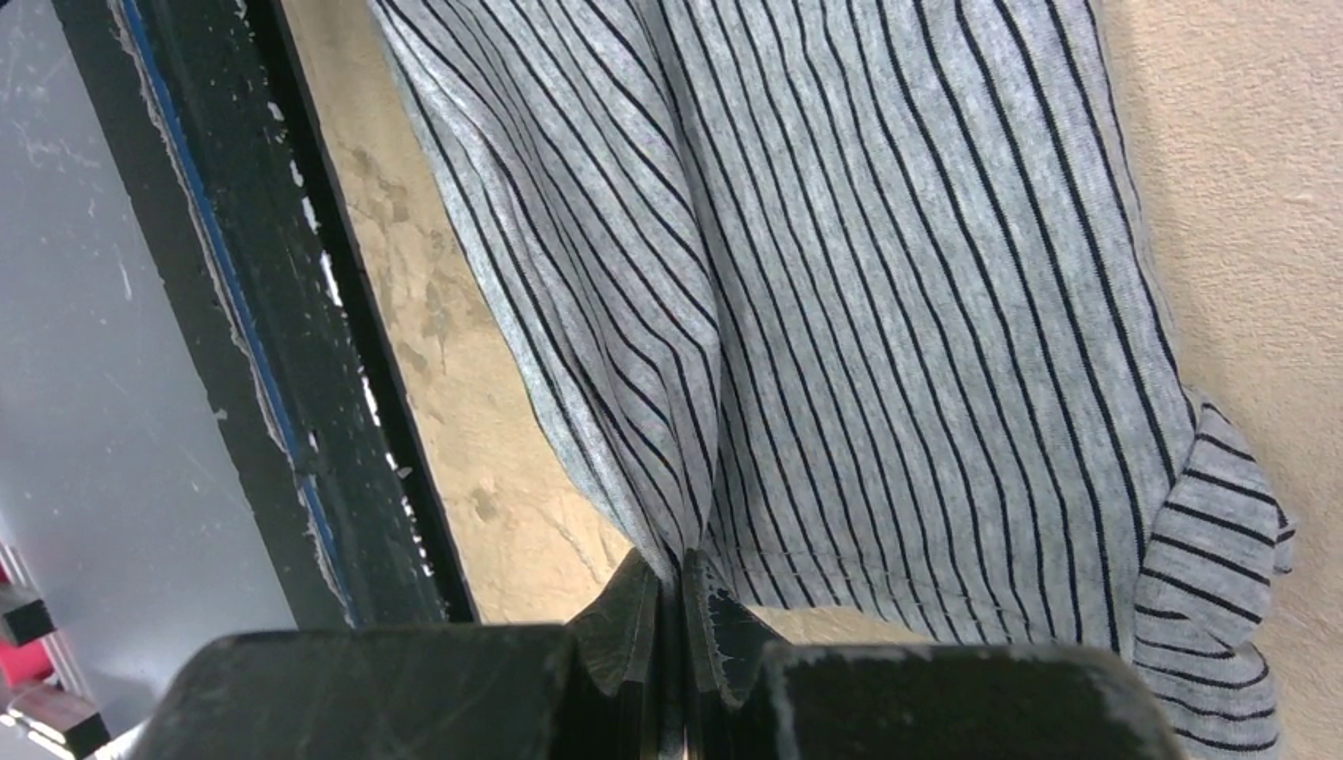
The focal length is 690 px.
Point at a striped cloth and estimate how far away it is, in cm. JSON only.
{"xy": [791, 197], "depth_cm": 14.5}
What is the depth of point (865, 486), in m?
0.16
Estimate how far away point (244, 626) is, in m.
0.37
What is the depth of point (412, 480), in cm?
26.4
